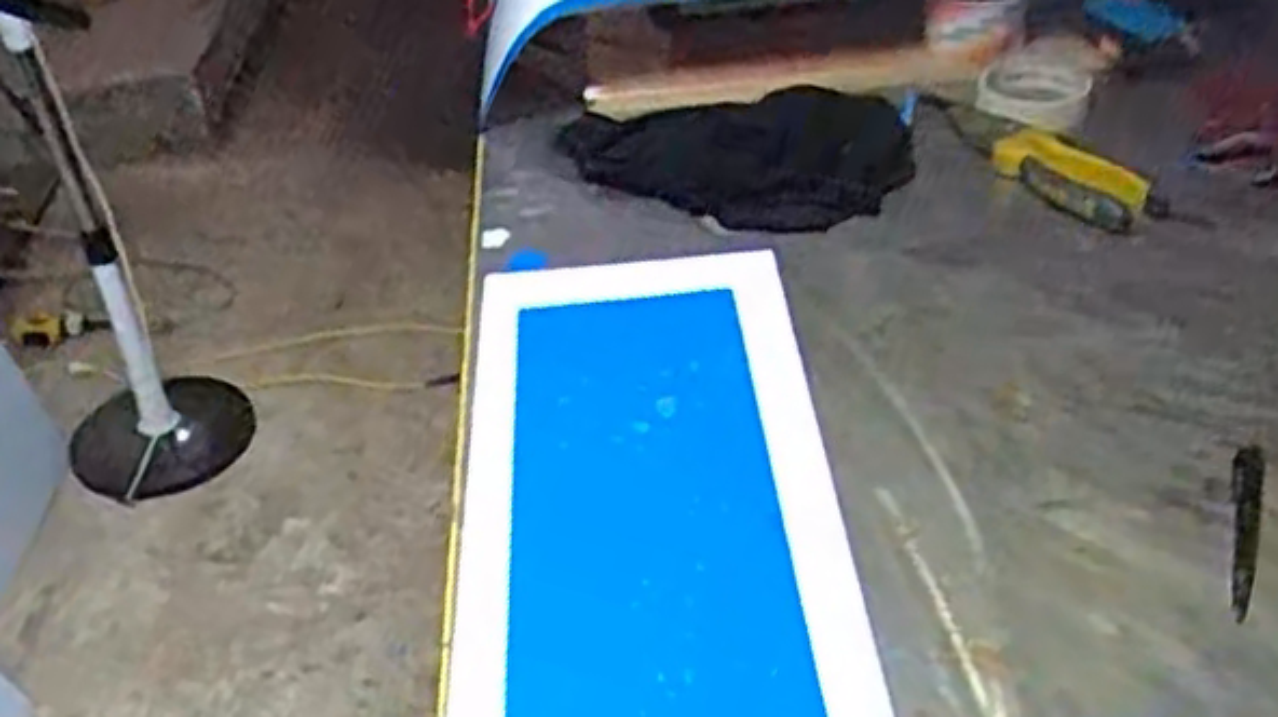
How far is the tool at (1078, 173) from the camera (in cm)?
95.0
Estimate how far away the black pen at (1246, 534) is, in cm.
65.8
